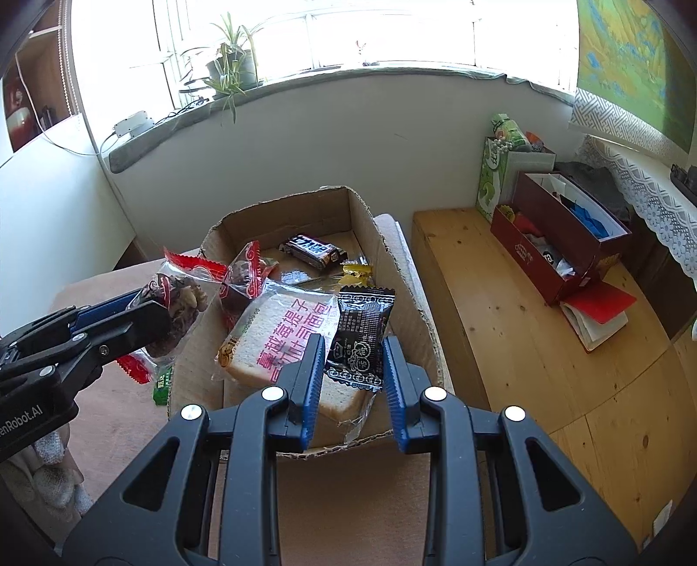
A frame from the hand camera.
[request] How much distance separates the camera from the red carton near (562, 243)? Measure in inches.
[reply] 18.7
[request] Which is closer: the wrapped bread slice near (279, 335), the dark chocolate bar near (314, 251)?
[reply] wrapped bread slice
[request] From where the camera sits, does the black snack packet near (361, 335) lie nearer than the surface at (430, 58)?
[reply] yes
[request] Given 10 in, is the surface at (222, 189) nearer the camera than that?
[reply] no
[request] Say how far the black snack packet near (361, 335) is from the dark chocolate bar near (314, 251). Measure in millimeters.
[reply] 168
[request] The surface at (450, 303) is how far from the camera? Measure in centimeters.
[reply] 56.7
